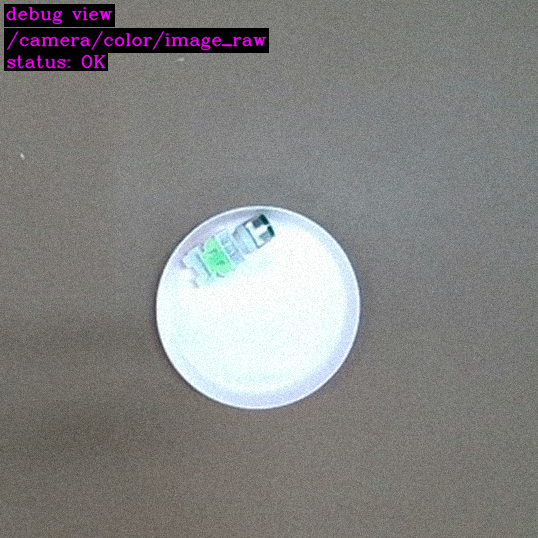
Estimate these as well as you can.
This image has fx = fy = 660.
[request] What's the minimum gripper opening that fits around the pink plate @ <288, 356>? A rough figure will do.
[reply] 7 inches
